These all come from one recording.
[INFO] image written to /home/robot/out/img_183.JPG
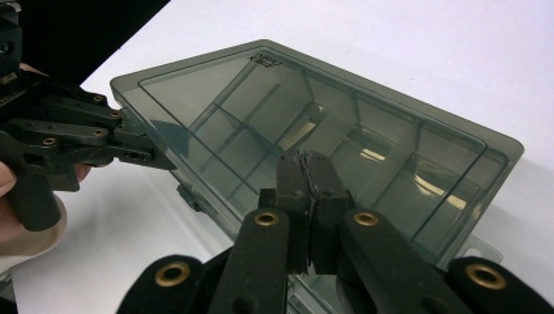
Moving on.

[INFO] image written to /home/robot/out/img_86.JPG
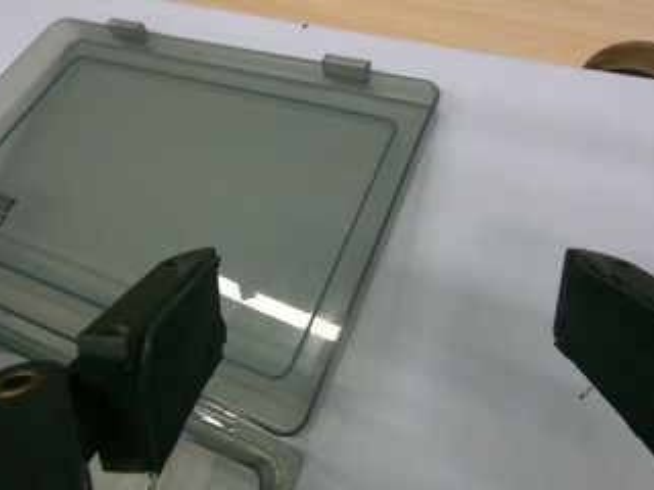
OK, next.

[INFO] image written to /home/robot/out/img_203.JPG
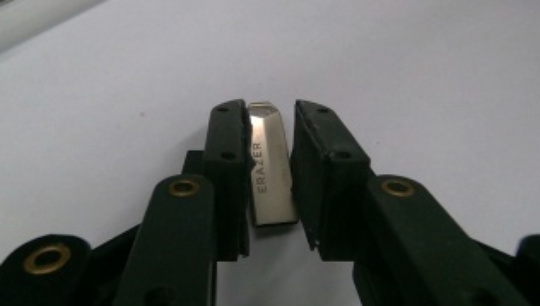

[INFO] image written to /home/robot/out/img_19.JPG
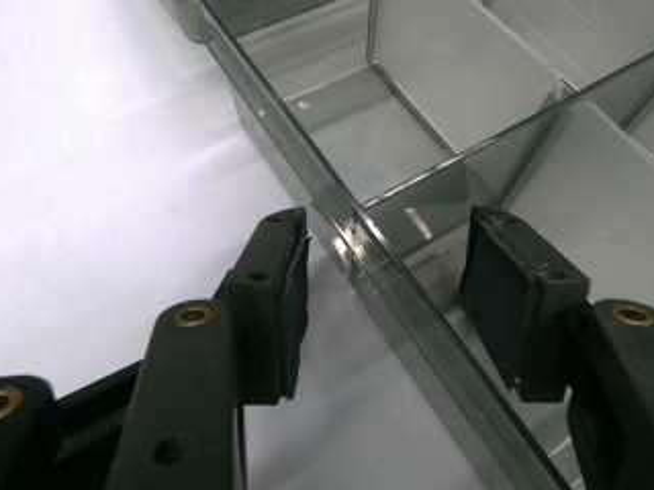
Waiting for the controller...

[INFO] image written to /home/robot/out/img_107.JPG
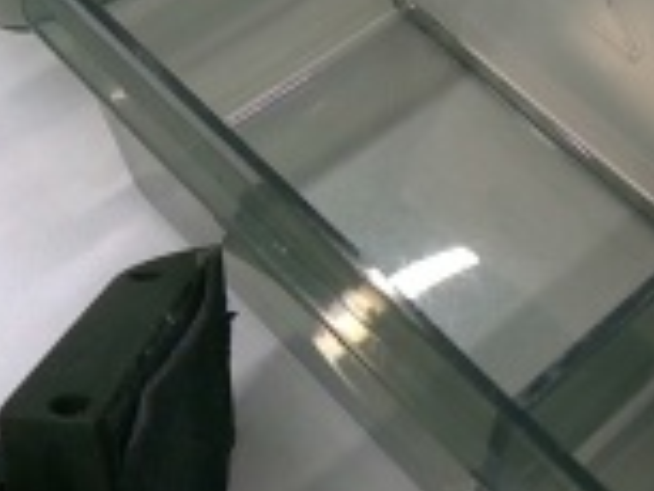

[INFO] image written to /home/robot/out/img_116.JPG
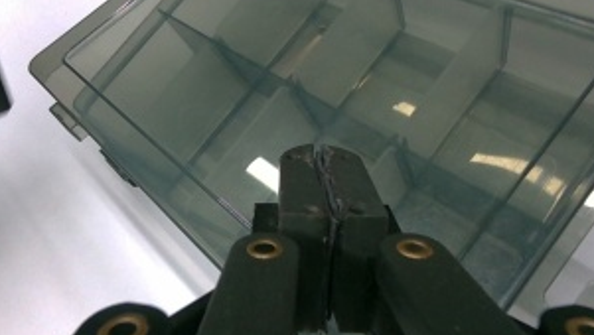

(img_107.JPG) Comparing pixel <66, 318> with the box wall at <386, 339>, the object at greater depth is pixel <66, 318>.
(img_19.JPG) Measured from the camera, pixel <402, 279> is 0.068 m away.
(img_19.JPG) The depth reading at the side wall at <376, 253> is 0.072 m.
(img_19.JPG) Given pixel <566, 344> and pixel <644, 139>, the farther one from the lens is pixel <644, 139>.
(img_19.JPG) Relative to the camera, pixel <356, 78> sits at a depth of 0.141 m.
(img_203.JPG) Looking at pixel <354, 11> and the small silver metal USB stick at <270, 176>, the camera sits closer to the small silver metal USB stick at <270, 176>.
